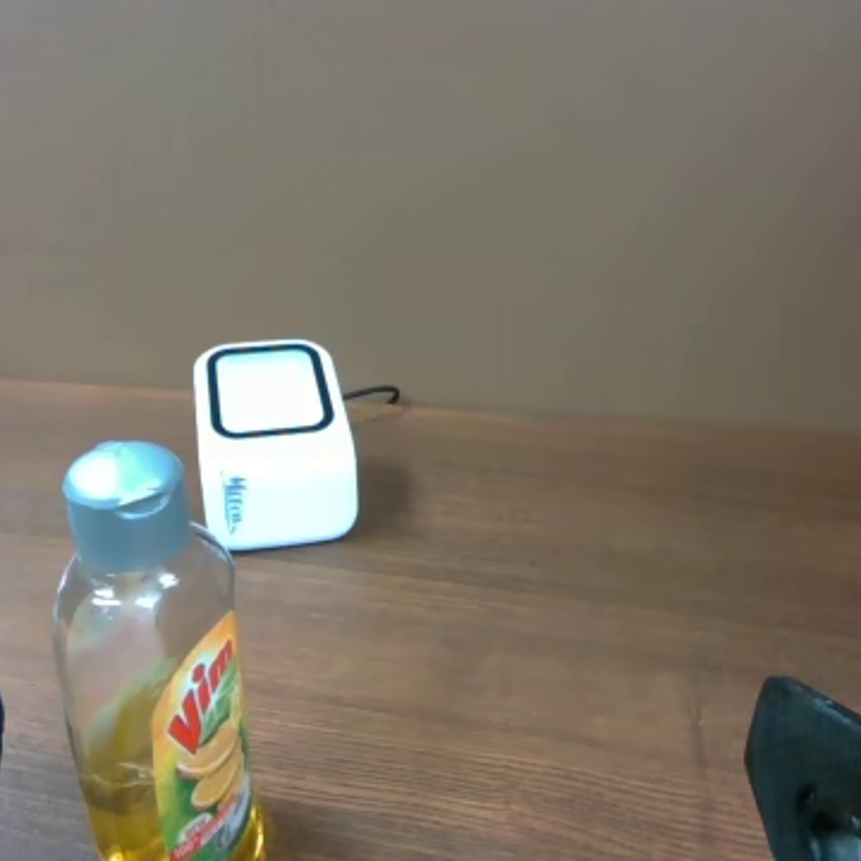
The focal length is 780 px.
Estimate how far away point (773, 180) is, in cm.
52.0
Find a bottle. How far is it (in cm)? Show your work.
Pixel: (147, 632)
Endpoints: (57, 667), (237, 644)
Apparent size = √((237 - 57)² + (667 - 644)²) = 181 px
Real size ≈ 5.0 cm
Distance from the camera = focal length · real size / apparent size = 780 · 5.0 / 181 = 21.5 cm
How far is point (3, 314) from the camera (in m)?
0.68
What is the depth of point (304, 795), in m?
0.30
